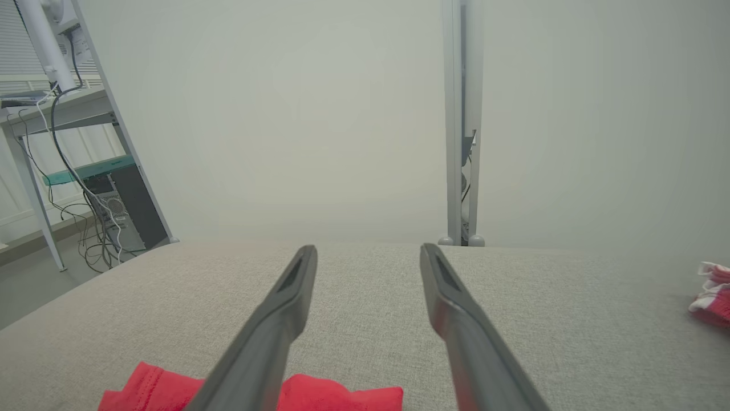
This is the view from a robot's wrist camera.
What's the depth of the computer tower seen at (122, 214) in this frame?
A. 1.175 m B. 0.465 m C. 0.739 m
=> A. 1.175 m
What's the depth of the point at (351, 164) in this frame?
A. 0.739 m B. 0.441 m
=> A. 0.739 m
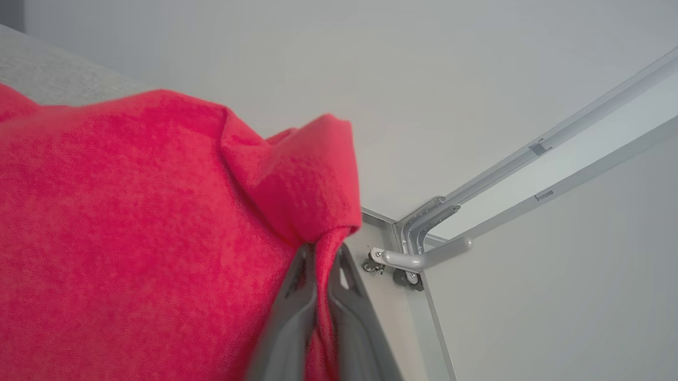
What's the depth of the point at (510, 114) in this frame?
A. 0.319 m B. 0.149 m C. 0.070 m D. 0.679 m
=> D. 0.679 m
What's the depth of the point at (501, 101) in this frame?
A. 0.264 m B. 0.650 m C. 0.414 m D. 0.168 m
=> B. 0.650 m
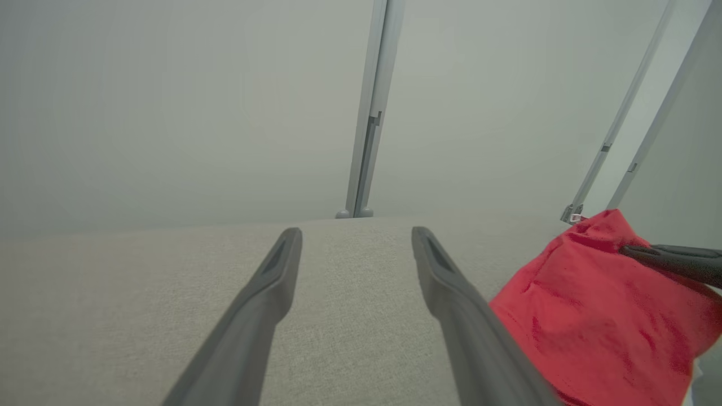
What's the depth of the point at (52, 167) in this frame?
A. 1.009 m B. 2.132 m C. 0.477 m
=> C. 0.477 m
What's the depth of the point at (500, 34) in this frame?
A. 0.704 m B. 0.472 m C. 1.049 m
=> A. 0.704 m
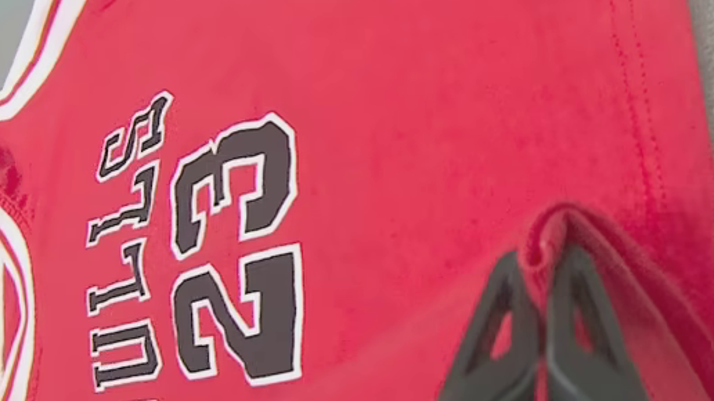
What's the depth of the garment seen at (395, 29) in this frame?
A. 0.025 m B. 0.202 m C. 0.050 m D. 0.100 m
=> B. 0.202 m
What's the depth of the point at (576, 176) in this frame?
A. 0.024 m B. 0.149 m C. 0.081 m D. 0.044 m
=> B. 0.149 m
